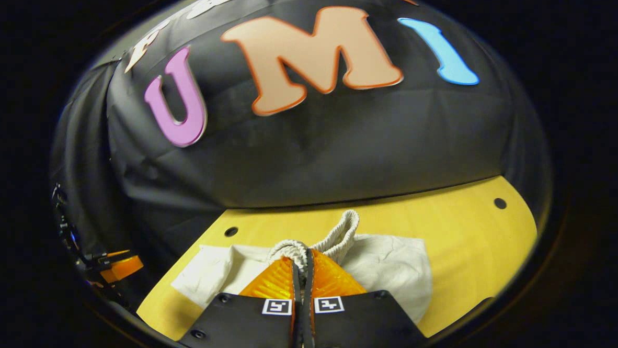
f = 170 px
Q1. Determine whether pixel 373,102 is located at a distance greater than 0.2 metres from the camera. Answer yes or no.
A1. yes

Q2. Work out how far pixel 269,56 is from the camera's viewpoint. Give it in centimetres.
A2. Roughly 28.2 centimetres.

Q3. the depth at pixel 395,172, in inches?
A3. That's 15.5 inches.

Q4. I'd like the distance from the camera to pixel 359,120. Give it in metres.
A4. Maybe 0.349 metres.

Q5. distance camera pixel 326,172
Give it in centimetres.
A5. It's about 42.7 centimetres away.

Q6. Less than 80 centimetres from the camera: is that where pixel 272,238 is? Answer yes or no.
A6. yes

